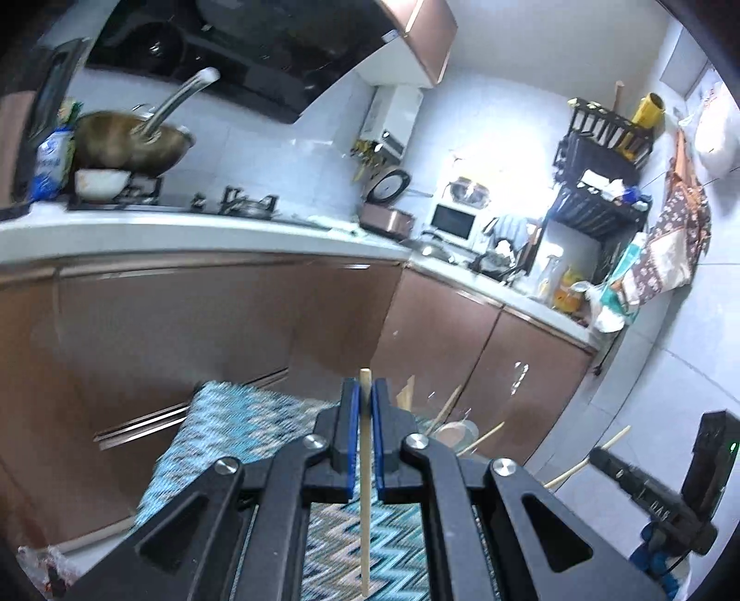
the depth at pixel (161, 463), in centimetres? Use a full sentence. Pixel (161, 463) has a depth from the camera of 31.6 centimetres.
Quick sanity check: pixel (360, 112) more than 60 centimetres out from the camera? yes
What's the camera depth reading for pixel (375, 347), in centimetres? Use a full sentence. The distance between the lens and pixel (375, 347) is 131.8 centimetres.
Is pixel (194, 400) nearer to the camera than pixel (299, 365), or the other way round? Use a full sentence. Of pixel (299, 365) and pixel (194, 400), nearest the camera position is pixel (194, 400).
Check whether the distance from the camera to pixel (304, 199) is below 80 centimetres. no
